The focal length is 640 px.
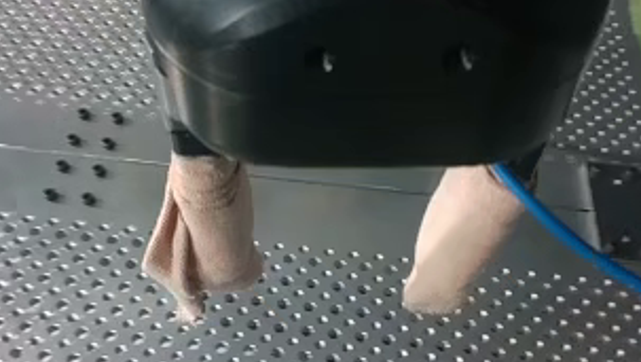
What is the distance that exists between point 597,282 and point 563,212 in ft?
0.223

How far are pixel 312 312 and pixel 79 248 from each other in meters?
0.187

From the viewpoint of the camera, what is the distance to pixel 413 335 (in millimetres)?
467

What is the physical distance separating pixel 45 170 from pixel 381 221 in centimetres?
28.3

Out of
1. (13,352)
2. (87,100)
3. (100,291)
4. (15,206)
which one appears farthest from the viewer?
(87,100)

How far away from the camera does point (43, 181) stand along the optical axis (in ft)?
1.731

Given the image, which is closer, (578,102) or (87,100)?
(87,100)

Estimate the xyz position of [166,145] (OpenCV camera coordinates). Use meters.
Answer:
(-0.135, -0.031, 0.561)

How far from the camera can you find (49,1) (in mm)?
666

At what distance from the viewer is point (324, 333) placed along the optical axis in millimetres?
462

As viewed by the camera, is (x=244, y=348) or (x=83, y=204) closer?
(x=244, y=348)

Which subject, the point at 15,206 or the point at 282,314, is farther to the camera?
the point at 15,206

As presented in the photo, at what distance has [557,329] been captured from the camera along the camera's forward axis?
0.480 m

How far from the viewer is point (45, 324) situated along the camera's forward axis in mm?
450

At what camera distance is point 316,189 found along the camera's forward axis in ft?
1.783

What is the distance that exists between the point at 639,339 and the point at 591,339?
37mm

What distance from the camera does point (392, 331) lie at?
1.533 ft

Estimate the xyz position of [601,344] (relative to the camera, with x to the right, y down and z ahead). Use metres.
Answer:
(0.208, 0.121, 0.476)

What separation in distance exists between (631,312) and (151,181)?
39.4 cm

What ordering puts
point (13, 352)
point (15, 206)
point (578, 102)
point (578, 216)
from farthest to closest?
1. point (578, 102)
2. point (578, 216)
3. point (15, 206)
4. point (13, 352)

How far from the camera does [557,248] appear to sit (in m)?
0.523

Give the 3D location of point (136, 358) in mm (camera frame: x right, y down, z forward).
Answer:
(-129, 124, 439)

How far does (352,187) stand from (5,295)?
0.283 m
